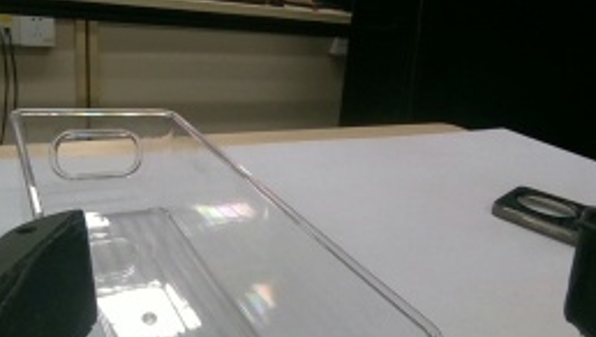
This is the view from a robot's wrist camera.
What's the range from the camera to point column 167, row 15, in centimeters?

118.8 cm

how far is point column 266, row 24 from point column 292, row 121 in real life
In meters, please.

0.706 m

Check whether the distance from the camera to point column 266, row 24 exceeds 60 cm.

yes

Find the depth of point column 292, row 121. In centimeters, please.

203.4 cm

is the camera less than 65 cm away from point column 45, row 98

no

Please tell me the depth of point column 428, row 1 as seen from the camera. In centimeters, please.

158.5 cm

